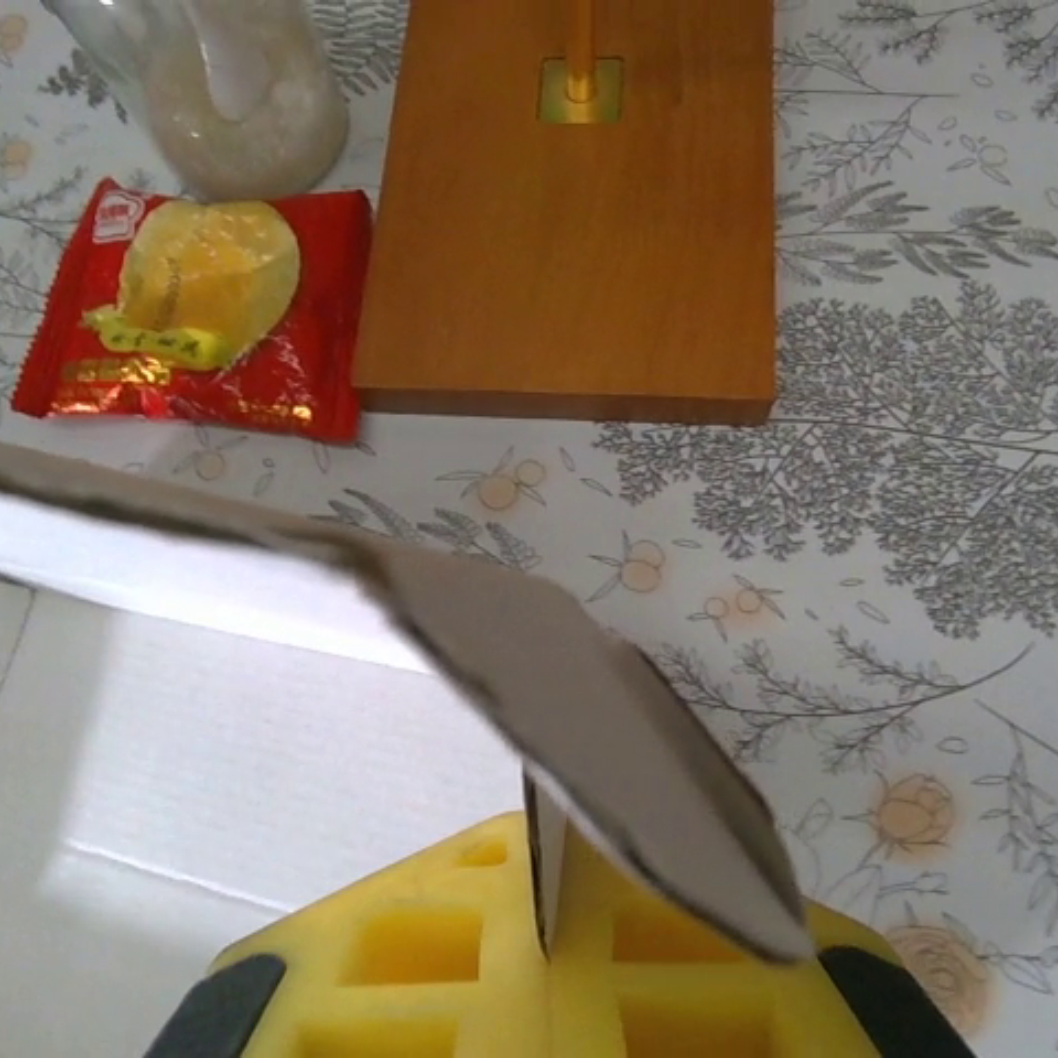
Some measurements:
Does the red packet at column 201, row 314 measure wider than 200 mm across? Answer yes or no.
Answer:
no
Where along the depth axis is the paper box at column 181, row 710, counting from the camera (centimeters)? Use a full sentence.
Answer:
From where the picture was taken, the paper box at column 181, row 710 is about 23.8 cm away.
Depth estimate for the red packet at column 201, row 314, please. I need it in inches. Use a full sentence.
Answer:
The red packet at column 201, row 314 lies at roughly 10.2 in from the camera.
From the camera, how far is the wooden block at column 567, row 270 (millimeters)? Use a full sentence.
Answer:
Looking through the camera, the wooden block at column 567, row 270 is about 251 mm away.
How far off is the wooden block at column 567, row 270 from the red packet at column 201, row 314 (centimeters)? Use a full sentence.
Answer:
Measured in 3D, the distance from the red packet at column 201, row 314 to the wooden block at column 567, row 270 is 11.1 cm.
